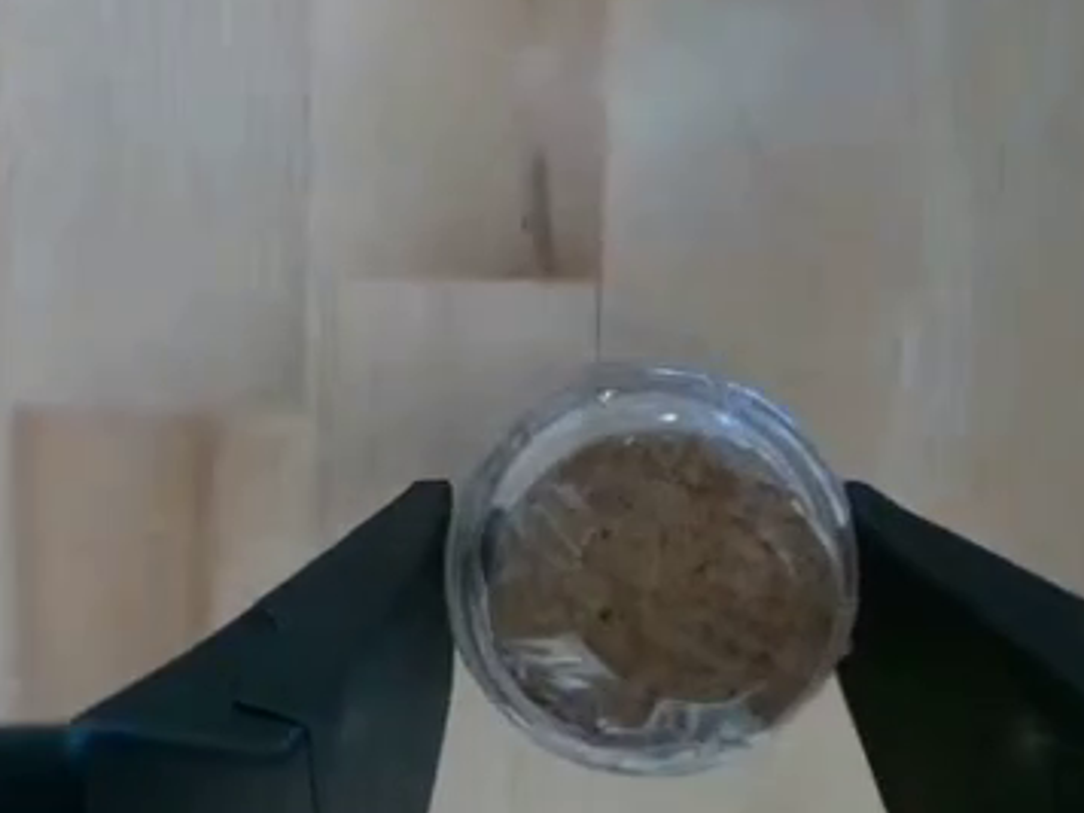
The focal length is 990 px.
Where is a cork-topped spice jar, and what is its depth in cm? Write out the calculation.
Position in the image: (650, 558)
Endpoints: (508, 715), (797, 427)
Span in pixels = sqrt((797 - 508)**2 + (715 - 427)**2) = 408 px
Actual span ~ 3.6 cm
Distance from the camera = focal length * actual span / span in pixels = 990 * 3.6 / 408 = 8.7 cm
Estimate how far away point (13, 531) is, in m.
0.143
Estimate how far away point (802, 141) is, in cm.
14.4
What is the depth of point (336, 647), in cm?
6.8
